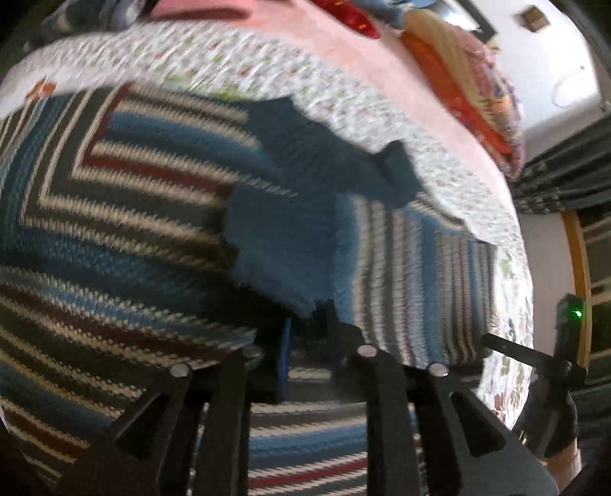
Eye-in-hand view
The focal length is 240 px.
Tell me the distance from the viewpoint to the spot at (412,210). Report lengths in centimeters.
21.0 centimetres
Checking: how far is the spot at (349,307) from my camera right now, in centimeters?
15.0 centimetres
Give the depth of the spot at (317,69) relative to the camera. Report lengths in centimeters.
23.7 centimetres
